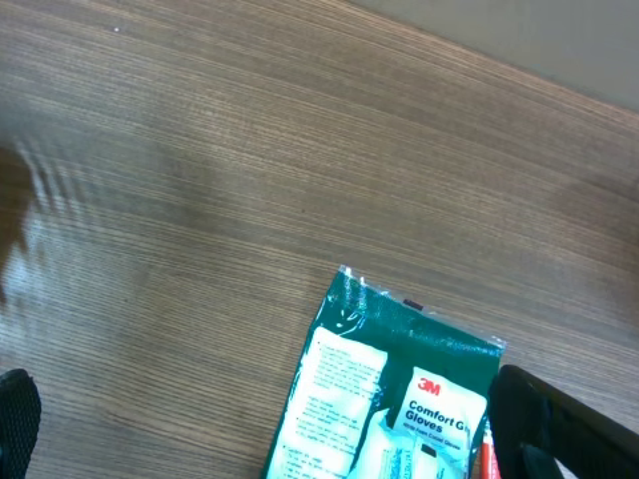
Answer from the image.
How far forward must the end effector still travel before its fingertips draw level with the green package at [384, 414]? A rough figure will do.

13 cm

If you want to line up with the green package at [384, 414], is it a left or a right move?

right

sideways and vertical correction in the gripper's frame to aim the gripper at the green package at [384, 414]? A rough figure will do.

right: 8 cm, then down: 15 cm

